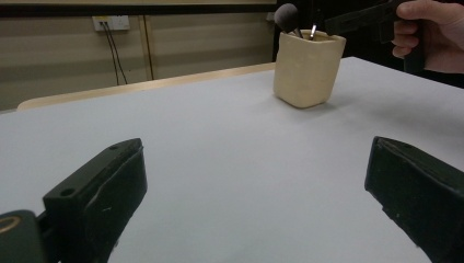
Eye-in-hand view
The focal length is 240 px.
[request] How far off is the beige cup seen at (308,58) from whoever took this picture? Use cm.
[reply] It's 34.3 centimeters away.
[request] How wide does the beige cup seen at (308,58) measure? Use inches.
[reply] Roughly 3.8 inches.
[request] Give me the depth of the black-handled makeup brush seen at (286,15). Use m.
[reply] The camera is 0.353 meters from the black-handled makeup brush seen at (286,15).
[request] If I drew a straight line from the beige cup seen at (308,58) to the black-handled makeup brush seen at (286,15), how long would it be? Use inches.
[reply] Somewhere around 2.9 inches.
